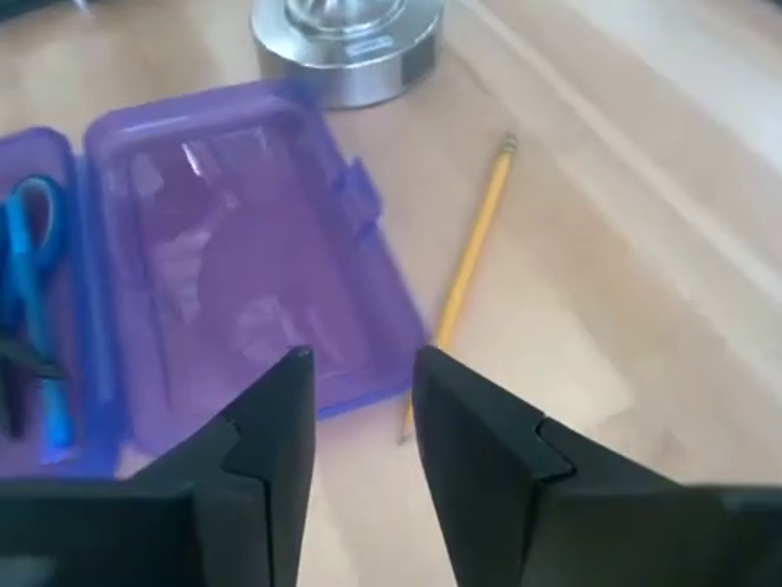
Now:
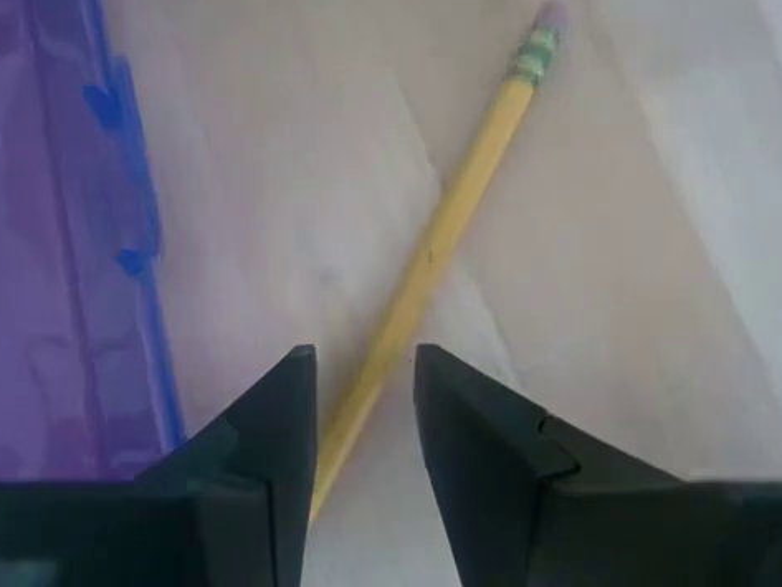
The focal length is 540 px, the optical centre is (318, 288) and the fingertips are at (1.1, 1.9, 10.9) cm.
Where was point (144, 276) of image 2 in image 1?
[375, 232]
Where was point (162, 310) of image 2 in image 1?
[394, 244]
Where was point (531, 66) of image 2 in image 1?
[509, 149]
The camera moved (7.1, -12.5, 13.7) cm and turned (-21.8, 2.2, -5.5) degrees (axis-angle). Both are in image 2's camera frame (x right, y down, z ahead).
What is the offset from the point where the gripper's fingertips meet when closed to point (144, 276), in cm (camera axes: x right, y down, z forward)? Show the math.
In image 1: (375, 232)
Lens distortion: small
Without the rotation = (375, 232) rotated by (21.8, -2.2, 5.5) degrees = (376, 11)
Parallax in y = 11 − 276 = -265 px
Pixels from centre = 11 − 288 = -277 px
Depth = (focal length × move down − pixels from centre × move ahead) / parallax = (540 × (-12.5) − (-277) × 13.7) / (-265) = (-6750 − (-3794.9)) / (-265) = -2955.1 / (-265) = 11.2 cm
Right of the camera = (x − centre x) × depth / focal length = (144 − 318) × 11.2 / 540 = -3.6 cm
Down from the camera = (y − centre y) × depth / focal length = (276 − 288) × 11.2 / 540 = -0.2 cm
From the fingertips = (right, down, depth) − fingertips = (-3.6, -0.2, 11.2) − (1.1, 1.9, 10.9) = (-4.7, -2.1, 0.3) cm
Between the fingers? no
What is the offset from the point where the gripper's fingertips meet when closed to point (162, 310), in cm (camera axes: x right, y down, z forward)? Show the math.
In image 1: (394, 244)
Lens distortion: small
Without the rotation = (394, 244) rotated by (21.8, -2.2, 5.5) degrees = (395, 28)
Parallax in y = 28 − 310 = -282 px
Pixels from centre = 28 − 288 = -260 px
Depth = (focal length × move down − pixels from centre × move ahead) / parallax = (540 × (-12.5) − (-260) × 13.7) / (-282) = (-6750 − (-3562)) / (-282) = -3188 / (-282) = 11.3 cm
Right of the camera = (x − centre x) × depth / focal length = (162 − 318) × 11.3 / 540 = -3.3 cm
Down from the camera = (y − centre y) × depth / focal length = (310 − 288) × 11.3 / 540 = 0.5 cm
From the fingertips = (right, down, depth) − fingertips = (-3.3, 0.5, 11.3) − (1.1, 1.9, 10.9) = (-4.4, -1.4, 0.4) cm
Between the fingers? maybe
